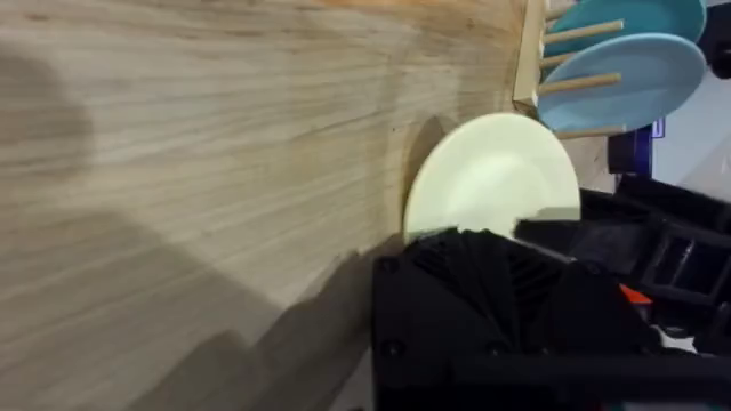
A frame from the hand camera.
Input: Is the point at (353, 136) out past 40 cm from the camera? Write 1 for yes and 0 for no.
Output: 0
Input: In this picture, how far from the camera is the point at (591, 33)?
Output: 33 cm
Input: Measure how far the point at (353, 136) and the point at (279, 223) are from each other.
Output: 5 cm
Input: Please tell me the depth of the point at (656, 272) as seen from the camera.
Output: 22 cm
Input: Compute the depth of the point at (279, 223) in camera coordinates.
Output: 13 cm
Input: What's the camera depth reading for the point at (507, 156)?
Output: 20 cm
Input: Judge whether the point at (131, 388) lies more than 7 cm away from the camera. Write 1 for yes and 0 for no.
Output: 1
